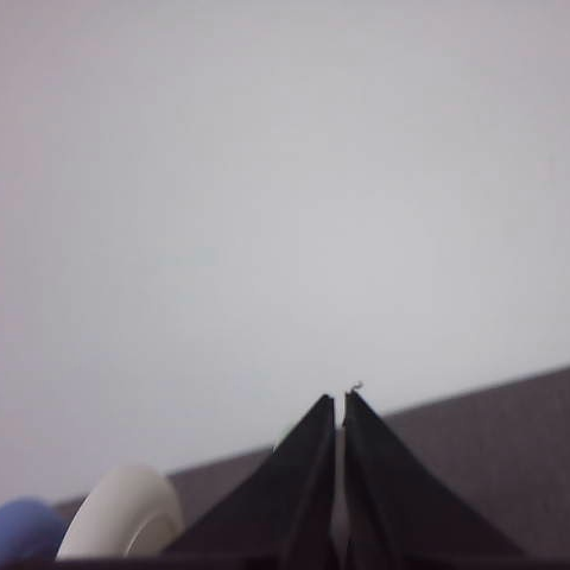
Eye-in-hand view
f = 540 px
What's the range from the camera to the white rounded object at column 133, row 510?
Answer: 42.3 centimeters
